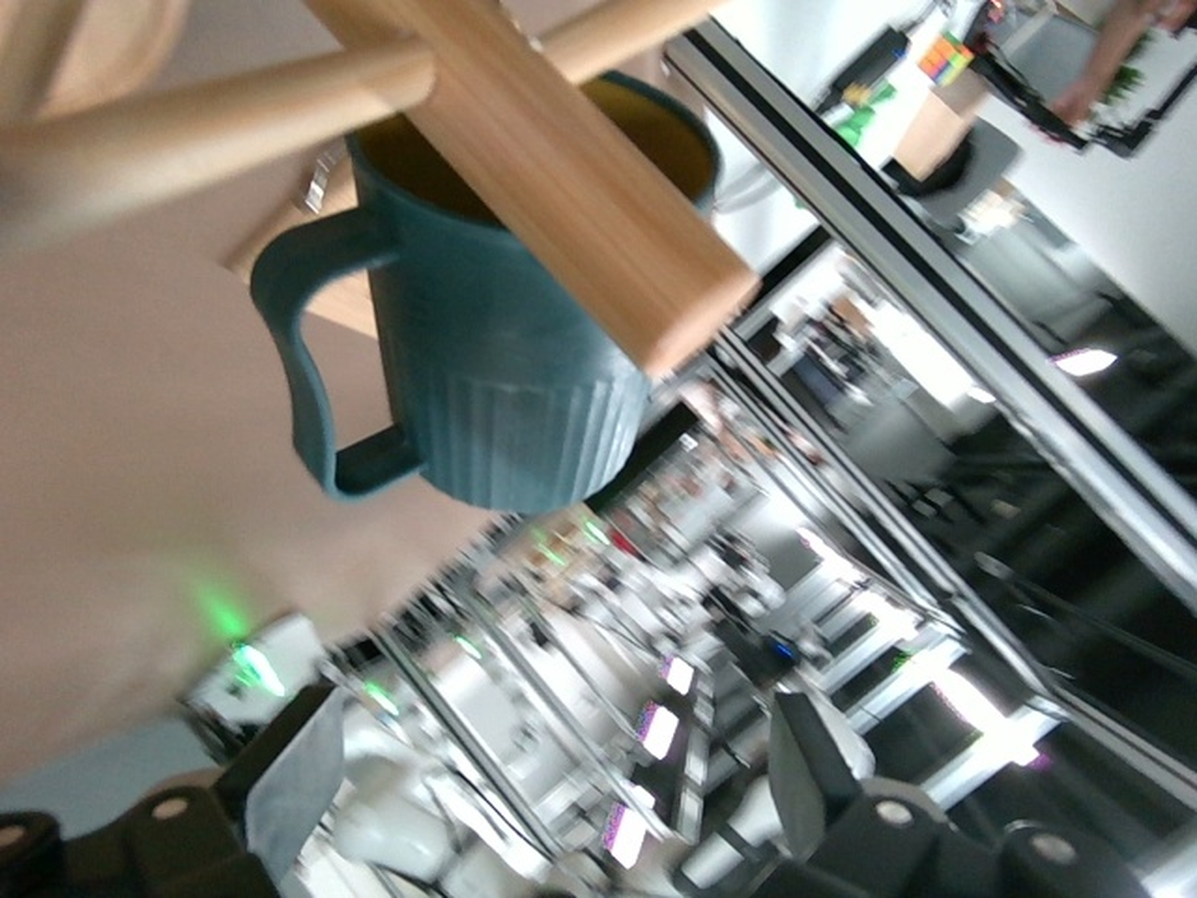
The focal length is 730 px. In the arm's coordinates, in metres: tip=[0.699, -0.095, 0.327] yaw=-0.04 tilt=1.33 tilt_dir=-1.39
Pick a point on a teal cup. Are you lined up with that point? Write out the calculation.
Teal cup: pixel (517, 401)
Where the gripper would land if lowered straight down: (347, 480)
Gap right in the picture ~ 0.041 m
Gap up in the picture ~ 0.021 m
Picture right, in the arm's axes = (cos(yaw), sin(yaw)) = (cos(-0.04), sin(-0.04)) = (0.999, -0.040)
Picture up, in the arm's axes = (-sin(yaw), cos(yaw)) = (0.040, 0.999)
Move = gap right * picture right + gap up * picture up = 0.041 * (0.999, -0.040) + 0.021 * (0.040, 0.999) = (0.042, 0.019) m
Goal = tip + move = (0.699, -0.095) + (0.042, 0.019) = (0.741, -0.076) m
Distance to move = sqrt(0.042**2 + 0.019**2) = 0.046 m
Lined up (within 0.02 m)? 0.046 >= 0.02, so no
